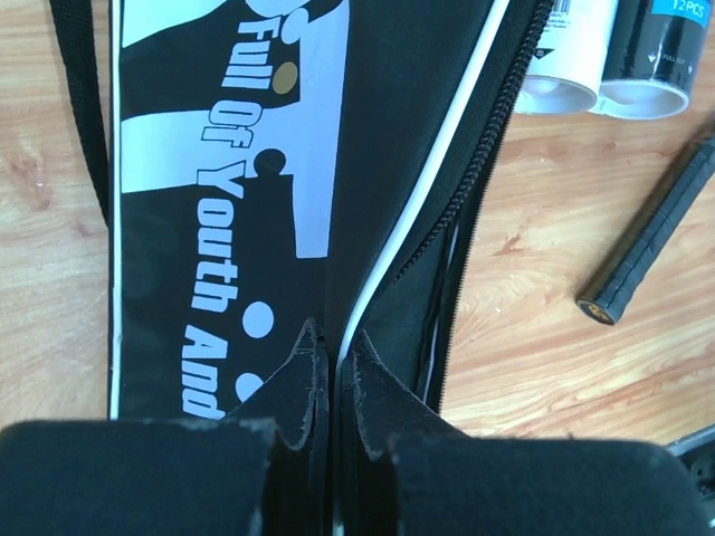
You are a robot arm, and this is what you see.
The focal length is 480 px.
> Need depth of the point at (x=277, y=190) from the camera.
Approx. 18.0 cm.
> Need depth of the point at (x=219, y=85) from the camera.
Approx. 19.7 cm.
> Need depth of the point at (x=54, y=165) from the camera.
Approx. 22.4 cm.
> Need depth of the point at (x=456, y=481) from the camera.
Approx. 3.1 cm.
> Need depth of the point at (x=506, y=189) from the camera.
Approx. 32.5 cm.
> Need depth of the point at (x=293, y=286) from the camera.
Approx. 17.4 cm.
